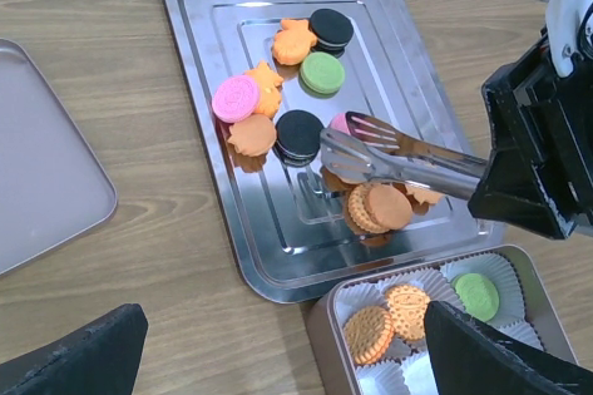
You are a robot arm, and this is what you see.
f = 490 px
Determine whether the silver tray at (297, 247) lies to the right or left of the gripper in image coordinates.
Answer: right
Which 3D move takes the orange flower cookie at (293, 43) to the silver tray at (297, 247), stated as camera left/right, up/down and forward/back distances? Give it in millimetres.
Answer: right: 3, then down: 197, then back: 53
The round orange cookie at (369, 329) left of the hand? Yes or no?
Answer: No
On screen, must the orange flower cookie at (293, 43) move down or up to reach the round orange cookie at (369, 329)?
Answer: down
